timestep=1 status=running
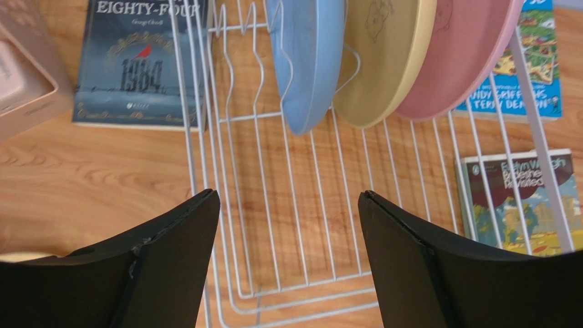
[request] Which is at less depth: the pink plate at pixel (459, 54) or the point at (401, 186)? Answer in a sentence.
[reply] Of the point at (401, 186) and the pink plate at pixel (459, 54), the one nearer the lens is the pink plate at pixel (459, 54).
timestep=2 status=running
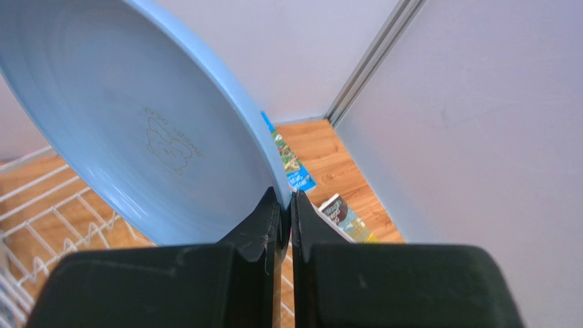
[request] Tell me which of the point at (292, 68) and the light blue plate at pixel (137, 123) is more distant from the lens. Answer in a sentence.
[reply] Of the point at (292, 68) and the light blue plate at pixel (137, 123), the one with the larger depth is the point at (292, 68).
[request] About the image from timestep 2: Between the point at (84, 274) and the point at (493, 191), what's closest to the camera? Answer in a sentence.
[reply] For the point at (84, 274) versus the point at (493, 191), closer to the camera is the point at (84, 274).
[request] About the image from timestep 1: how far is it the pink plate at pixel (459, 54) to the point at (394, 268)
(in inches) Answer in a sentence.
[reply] The Euclidean distance from the pink plate at pixel (459, 54) to the point at (394, 268) measures 8.1 in.
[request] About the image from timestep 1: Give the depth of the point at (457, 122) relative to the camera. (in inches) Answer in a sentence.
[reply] The depth at the point at (457, 122) is 14.8 in.
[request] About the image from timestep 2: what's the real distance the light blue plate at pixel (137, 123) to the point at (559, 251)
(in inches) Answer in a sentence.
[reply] The segment joining the light blue plate at pixel (137, 123) and the point at (559, 251) has a length of 22.8 in.
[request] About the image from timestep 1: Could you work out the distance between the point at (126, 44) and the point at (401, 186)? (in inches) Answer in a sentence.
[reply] A straight line from the point at (126, 44) to the point at (401, 186) would be 14.4 in long.
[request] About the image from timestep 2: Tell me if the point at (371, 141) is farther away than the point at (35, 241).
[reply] Yes
